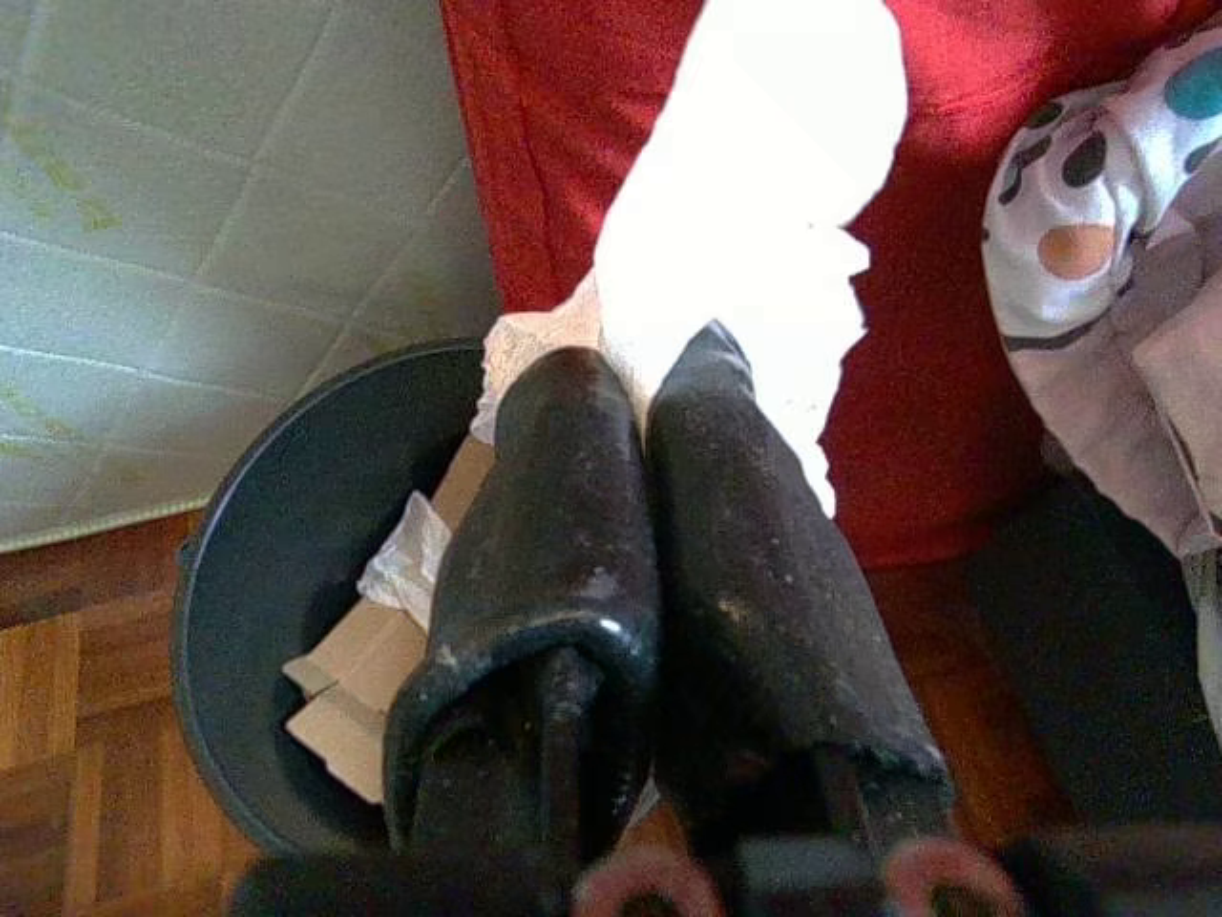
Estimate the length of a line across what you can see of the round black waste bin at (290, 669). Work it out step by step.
Real size ≈ 23.8 cm
Endpoints: (255, 840), (354, 368)
Apparent size = √((354 - 255)² + (840 - 368)²) = 482 px
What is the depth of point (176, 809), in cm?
62.2
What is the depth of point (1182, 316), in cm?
28.8
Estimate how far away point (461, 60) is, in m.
0.28
